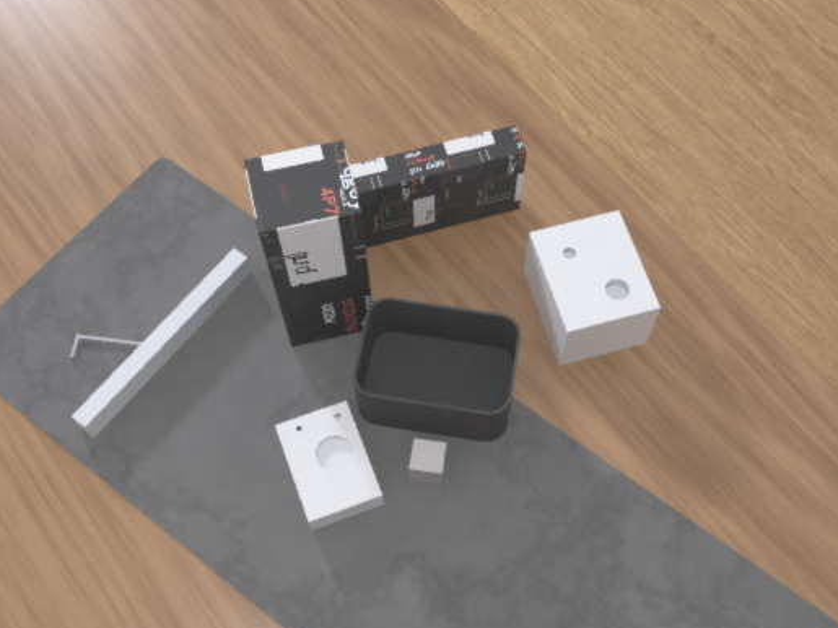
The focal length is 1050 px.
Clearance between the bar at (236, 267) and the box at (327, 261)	1 inch
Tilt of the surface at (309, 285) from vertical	0°
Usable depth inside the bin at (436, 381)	2 inches
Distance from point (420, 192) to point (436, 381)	5 inches
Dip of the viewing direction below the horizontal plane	62°
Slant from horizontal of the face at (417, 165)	0°
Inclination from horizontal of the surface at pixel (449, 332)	88°
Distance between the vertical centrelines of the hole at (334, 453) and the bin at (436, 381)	4 inches
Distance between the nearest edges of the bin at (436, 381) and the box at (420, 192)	3 inches
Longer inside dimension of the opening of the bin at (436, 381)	4 inches
